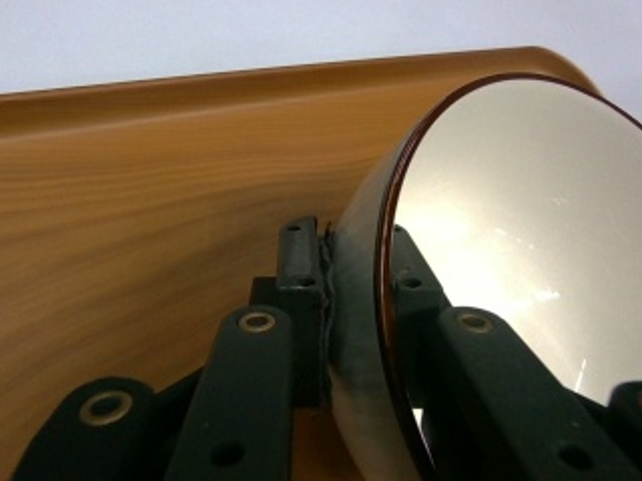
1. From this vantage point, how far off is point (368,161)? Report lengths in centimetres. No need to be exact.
19 cm.
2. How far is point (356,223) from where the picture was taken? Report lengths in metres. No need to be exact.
0.10 m.
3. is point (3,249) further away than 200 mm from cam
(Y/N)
N.
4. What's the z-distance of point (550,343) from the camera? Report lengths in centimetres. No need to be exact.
18 cm.
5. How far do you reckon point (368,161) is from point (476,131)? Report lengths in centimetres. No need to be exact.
6 cm.
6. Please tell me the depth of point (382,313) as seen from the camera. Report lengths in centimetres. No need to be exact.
8 cm.
